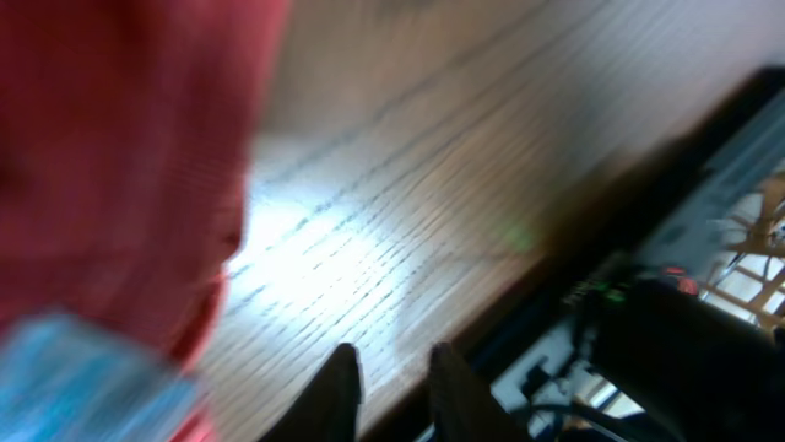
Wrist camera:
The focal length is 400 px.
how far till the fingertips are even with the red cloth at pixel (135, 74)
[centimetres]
5.3 centimeters
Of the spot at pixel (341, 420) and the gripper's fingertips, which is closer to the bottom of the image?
The spot at pixel (341, 420)
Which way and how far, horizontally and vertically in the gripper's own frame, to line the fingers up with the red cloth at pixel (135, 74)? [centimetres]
Left: 7.6 centimeters and up: 6.0 centimeters
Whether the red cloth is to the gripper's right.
No
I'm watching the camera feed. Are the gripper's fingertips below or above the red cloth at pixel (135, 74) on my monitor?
Below
